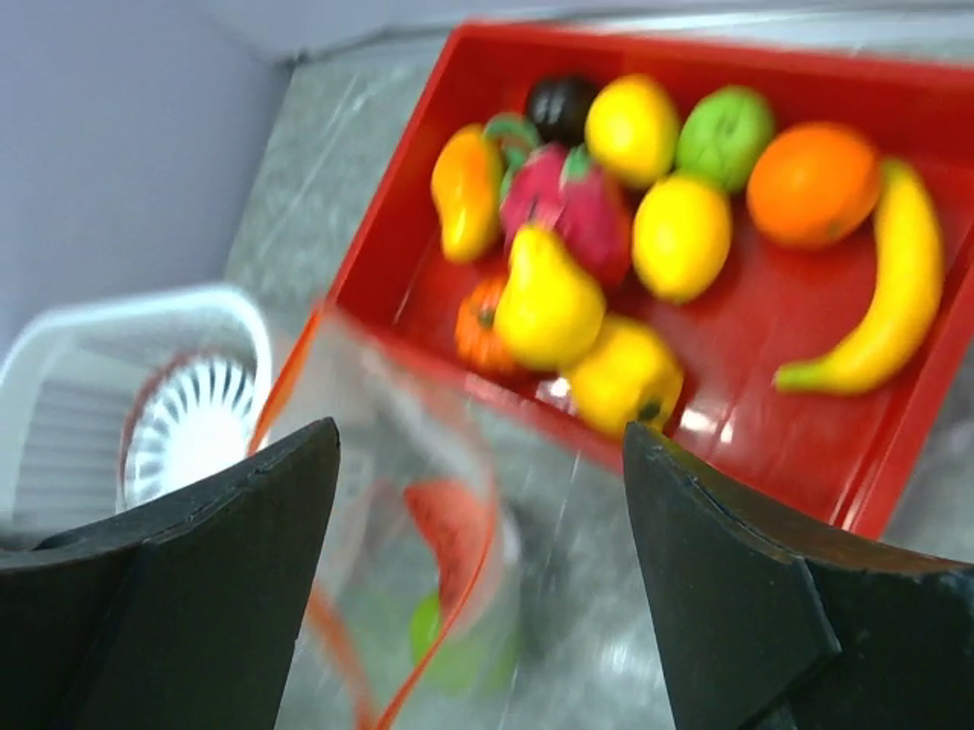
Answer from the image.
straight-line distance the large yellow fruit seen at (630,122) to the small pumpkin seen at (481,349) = 20 cm.
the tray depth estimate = 38 cm.
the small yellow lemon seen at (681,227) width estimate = 6 cm.
